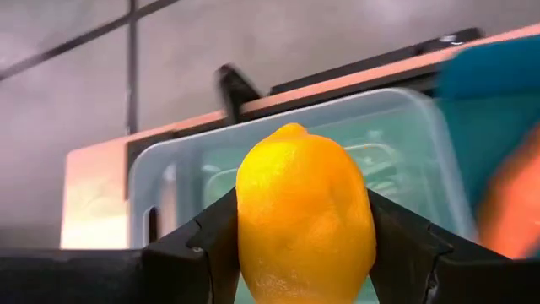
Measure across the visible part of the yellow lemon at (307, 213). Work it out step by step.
True size ≈ 4.0 cm
Opposite edges: (238, 216), (369, 211)
Size in pixels = √((369 - 238)² + (216 - 211)²) = 131 px
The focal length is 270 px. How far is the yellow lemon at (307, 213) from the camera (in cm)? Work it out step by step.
Distance from the camera = focal length · true size / size in pixels = 270 · 4.0 / 131 = 8.2 cm
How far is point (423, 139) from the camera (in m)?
0.220
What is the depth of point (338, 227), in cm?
7.8
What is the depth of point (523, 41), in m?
0.170
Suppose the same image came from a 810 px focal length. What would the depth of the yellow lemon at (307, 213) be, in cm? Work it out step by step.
Distance from the camera = focal length · true size / size in pixels = 810 · 4.0 / 131 = 24.7 cm
